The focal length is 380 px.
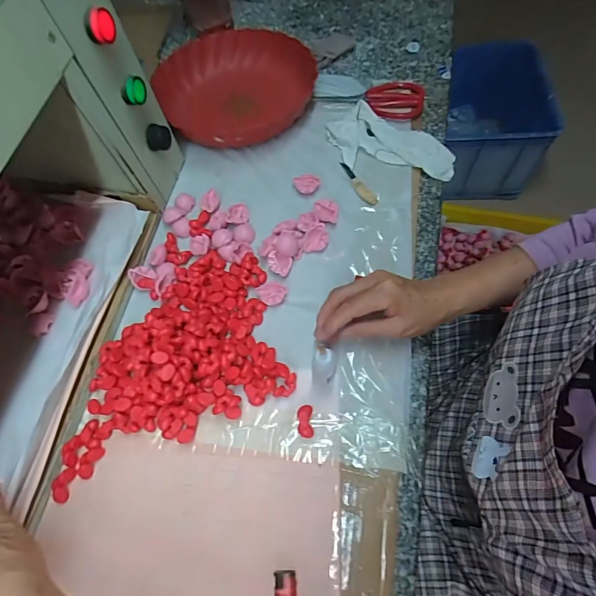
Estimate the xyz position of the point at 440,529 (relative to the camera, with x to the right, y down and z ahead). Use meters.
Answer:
(0.164, 0.265, 0.436)

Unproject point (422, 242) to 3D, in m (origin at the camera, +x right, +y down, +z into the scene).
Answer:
(0.158, -0.071, 0.485)

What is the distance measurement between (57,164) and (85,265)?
0.126m

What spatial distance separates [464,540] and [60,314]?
1.732 ft

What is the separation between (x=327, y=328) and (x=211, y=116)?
466 mm

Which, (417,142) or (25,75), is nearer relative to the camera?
(25,75)

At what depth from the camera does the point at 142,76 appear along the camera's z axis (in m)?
0.427

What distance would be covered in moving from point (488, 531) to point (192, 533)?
0.849ft

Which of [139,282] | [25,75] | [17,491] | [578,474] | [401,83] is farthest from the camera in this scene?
[401,83]

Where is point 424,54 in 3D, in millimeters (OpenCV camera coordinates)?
(219, -421, 656)

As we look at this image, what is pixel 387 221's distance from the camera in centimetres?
48.6

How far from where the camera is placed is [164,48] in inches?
28.61

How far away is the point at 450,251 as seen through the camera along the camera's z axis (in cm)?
132.8

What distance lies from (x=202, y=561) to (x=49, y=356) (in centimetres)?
28.0

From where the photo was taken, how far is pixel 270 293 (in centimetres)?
45.1

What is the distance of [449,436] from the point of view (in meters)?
0.462

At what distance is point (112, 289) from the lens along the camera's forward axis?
1.457 feet

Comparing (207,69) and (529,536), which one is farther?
(207,69)

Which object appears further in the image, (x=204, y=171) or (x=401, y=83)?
(x=401, y=83)

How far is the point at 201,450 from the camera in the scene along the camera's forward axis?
0.394 meters

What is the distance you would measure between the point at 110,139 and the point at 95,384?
26.8cm

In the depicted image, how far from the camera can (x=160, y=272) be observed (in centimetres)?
48.2

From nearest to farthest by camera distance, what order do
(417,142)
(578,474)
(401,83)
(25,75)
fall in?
(578,474)
(25,75)
(417,142)
(401,83)
